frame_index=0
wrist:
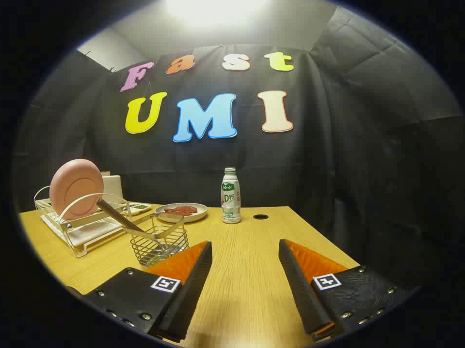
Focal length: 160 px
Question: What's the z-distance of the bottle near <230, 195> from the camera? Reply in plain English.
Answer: 494 millimetres or so.

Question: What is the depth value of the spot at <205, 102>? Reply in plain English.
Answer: Looks like 817 millimetres.

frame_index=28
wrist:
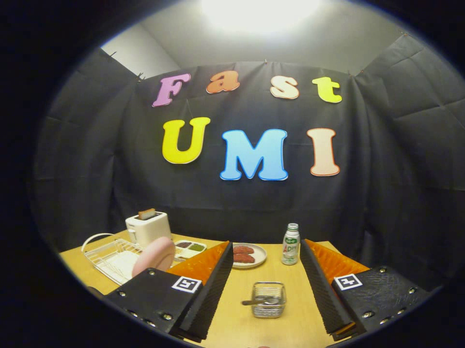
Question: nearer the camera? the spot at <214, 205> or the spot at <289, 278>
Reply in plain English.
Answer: The spot at <289, 278> is nearer the lens.

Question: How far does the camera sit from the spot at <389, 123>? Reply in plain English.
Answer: Maybe 505 millimetres.

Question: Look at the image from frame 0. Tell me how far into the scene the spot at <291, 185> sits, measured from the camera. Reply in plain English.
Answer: Roughly 758 millimetres.

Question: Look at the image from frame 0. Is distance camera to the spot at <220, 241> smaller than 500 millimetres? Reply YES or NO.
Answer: YES

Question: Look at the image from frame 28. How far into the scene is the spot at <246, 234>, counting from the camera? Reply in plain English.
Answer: Depth: 808 millimetres.

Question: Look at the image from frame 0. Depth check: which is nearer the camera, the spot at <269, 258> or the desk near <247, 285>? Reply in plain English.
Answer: Closer: the desk near <247, 285>

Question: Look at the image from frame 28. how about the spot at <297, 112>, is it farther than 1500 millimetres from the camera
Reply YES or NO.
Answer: NO

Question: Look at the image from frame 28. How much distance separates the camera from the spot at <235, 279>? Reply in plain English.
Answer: It's about 430 millimetres away.

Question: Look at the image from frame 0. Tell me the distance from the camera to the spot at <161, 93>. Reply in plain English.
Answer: That's 852 millimetres.

